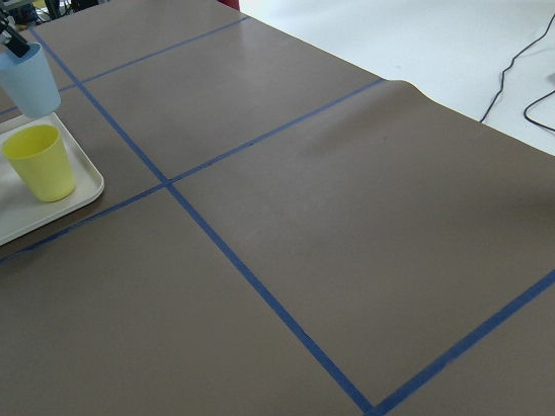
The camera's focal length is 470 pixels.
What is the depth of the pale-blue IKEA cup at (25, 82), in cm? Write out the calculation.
True size ≈ 6.9 cm
Edges: (4, 91), (51, 73)
Apparent size = √((51 − 4)² + (91 − 73)²) = 50 px
Depth = focal length × true size / apparent size = 470 × 6.9 / 50 = 64.9 cm
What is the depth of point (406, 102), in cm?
69.9
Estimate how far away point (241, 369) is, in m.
0.432
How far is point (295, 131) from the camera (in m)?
0.688
